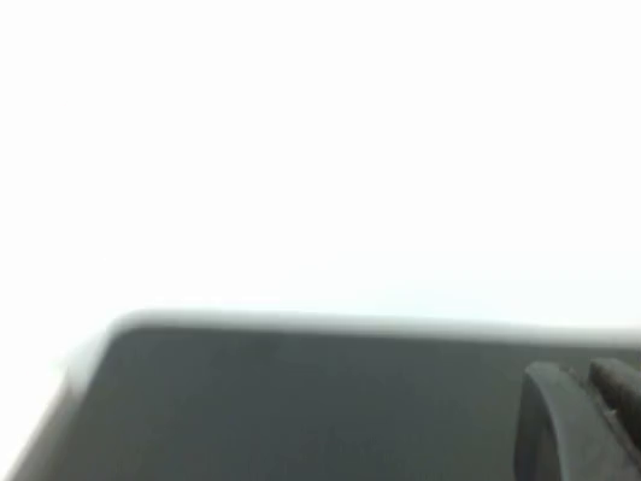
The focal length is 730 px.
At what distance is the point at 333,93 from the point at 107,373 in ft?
0.948

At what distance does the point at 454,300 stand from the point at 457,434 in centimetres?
14.2

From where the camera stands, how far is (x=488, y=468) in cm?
50.7

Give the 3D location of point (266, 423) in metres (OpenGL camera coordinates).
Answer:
(-0.039, -0.135, -0.541)

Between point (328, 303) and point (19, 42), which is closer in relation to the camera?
point (19, 42)

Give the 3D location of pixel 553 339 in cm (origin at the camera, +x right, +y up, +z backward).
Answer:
(21.0, -8.9, -67.2)

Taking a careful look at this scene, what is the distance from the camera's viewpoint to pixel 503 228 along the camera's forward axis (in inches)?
24.50

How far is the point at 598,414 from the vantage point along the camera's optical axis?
96mm

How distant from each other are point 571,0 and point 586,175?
140 millimetres

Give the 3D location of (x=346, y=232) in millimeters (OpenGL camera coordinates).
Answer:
(22, 7, -618)

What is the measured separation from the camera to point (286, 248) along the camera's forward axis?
2.042ft

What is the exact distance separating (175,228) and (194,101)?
0.110 metres

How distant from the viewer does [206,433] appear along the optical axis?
52.6cm

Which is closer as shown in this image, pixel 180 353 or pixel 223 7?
pixel 223 7

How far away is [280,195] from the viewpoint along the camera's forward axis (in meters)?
0.601

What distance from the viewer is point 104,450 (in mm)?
503

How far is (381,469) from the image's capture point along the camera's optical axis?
499mm

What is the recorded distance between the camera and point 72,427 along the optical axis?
529mm

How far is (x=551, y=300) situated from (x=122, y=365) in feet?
1.225

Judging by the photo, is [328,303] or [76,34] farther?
[328,303]

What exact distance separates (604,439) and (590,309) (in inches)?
23.88
